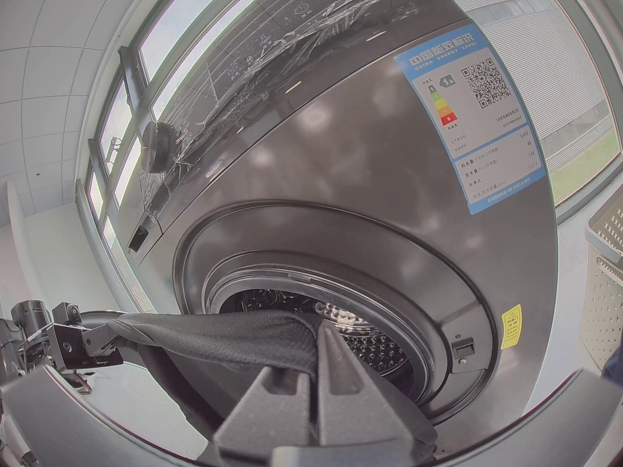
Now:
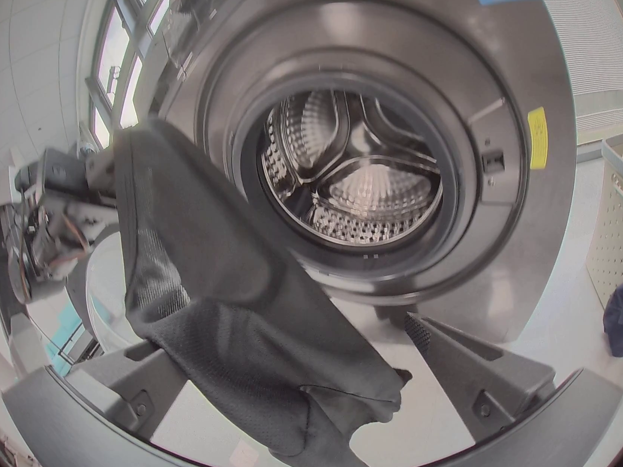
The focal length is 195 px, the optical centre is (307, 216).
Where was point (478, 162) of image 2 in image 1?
[449, 349]
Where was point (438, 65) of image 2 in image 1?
[411, 281]
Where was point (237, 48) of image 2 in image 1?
[207, 230]
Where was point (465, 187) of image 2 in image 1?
[435, 369]
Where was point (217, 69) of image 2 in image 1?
[191, 240]
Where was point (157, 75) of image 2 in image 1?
[136, 219]
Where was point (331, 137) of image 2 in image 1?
hidden
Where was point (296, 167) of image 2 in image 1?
hidden
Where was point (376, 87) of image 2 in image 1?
[345, 302]
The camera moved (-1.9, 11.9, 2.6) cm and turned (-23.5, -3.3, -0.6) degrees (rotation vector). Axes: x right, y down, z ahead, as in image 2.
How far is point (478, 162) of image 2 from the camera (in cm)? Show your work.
Same point in image 1: (449, 349)
Lens distortion: too large to triangulate
Depth ≈ 14.6 cm
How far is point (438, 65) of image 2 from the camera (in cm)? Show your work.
Same point in image 1: (411, 281)
Lens distortion: too large to triangulate
Depth ≈ 11.6 cm
